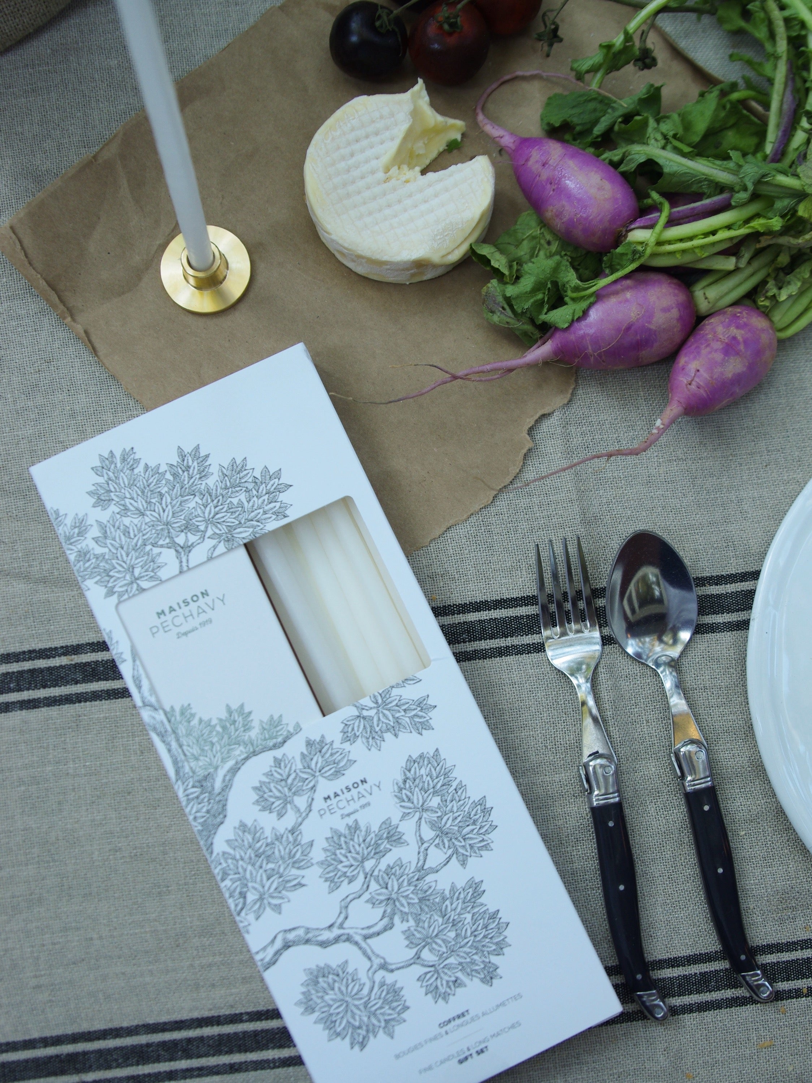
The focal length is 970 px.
What's the overall length of the silver fork? (in millimeters) No need to be exact.
=> Measured end to end, the silver fork is approximately 212 mm.
For my lab report, what is the width of the bundle of candles in box? (in millimeters) No need to be exact.
=> For the bundle of candles in box, the width is 50 mm.
To pick up the round soft cheese, how wide is it across? (in millimeters) No need to be exact.
=> To grasp the round soft cheese, the gripper must open about 89 mm.
Give me a length estimate for the purple turnip seen at column 606, row 331. (in millimeters) No need to be exact.
=> End to end, the purple turnip seen at column 606, row 331 spans about 138 mm.
Sanity check: how long is the spoon really? (in millimeters) No need to be exact.
=> The estimated length of the spoon is 218 mm.
